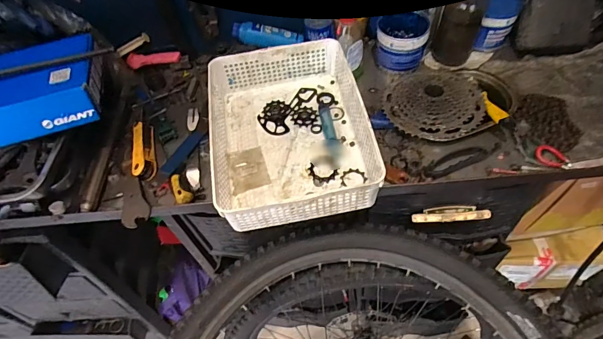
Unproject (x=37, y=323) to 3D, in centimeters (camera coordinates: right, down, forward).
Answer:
(-78.9, 46.1, 112.0)

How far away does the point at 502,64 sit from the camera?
2.465 feet

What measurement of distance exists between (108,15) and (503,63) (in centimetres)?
81.0

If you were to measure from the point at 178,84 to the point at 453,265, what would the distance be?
0.66 m

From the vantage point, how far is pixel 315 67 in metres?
0.73

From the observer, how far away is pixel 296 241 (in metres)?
0.72

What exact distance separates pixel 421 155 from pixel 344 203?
0.19m

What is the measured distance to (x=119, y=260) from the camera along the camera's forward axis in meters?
1.03

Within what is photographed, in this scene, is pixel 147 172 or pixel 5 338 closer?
pixel 147 172

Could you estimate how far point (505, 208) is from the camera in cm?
74.6

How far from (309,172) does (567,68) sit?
550 mm

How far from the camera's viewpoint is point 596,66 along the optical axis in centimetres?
72.7

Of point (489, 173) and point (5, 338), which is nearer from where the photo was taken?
point (489, 173)

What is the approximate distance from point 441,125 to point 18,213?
0.77 meters

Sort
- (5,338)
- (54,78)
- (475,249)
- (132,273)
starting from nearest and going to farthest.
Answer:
1. (54,78)
2. (475,249)
3. (132,273)
4. (5,338)

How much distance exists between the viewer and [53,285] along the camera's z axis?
2.711ft

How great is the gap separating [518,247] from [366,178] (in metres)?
0.59

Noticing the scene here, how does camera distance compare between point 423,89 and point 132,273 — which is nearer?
point 423,89

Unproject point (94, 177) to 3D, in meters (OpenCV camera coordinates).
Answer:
(-0.374, 0.014, 0.679)

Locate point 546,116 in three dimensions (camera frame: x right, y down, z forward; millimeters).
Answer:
(432, -93, 663)

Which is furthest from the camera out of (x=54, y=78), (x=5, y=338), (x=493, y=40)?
(x=5, y=338)

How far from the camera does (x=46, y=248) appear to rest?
799mm

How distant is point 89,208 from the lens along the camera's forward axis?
2.117 ft
